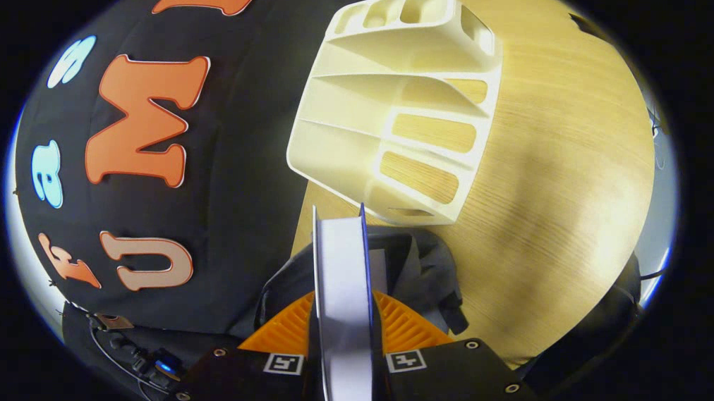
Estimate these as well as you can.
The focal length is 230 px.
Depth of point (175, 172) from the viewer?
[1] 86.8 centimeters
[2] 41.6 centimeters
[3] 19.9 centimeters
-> 2
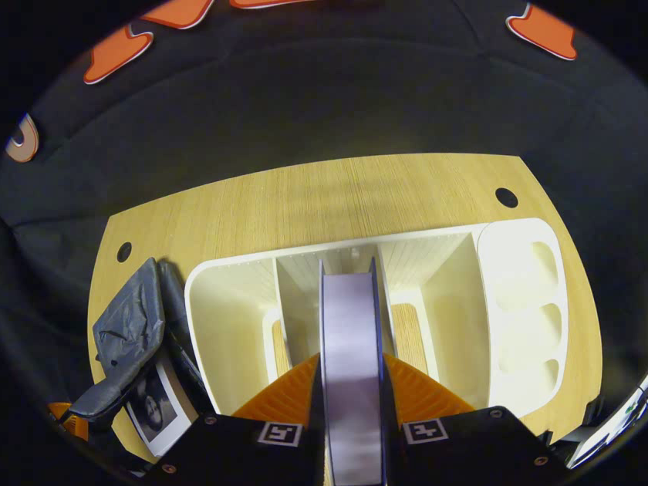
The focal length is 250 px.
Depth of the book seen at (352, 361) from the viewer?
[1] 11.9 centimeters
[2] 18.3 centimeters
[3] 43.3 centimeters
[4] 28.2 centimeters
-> 1
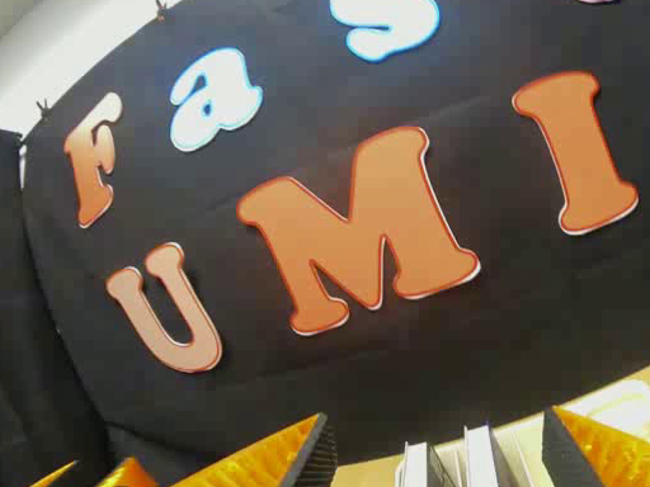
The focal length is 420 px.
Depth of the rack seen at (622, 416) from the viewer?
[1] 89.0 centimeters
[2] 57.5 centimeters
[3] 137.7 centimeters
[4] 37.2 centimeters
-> 4
